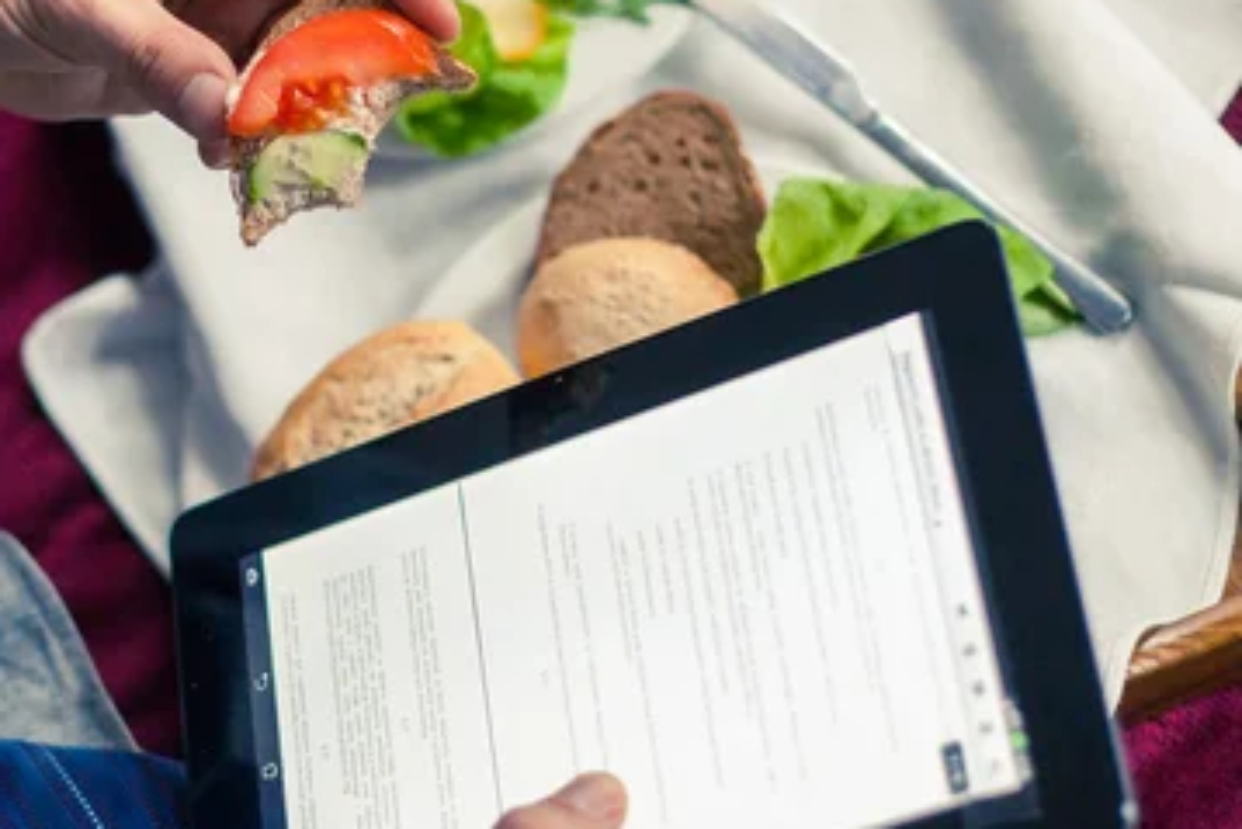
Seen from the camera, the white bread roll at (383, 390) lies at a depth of 90.0 cm.
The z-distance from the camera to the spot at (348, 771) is 79.2 cm.
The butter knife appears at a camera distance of 94.2 cm.
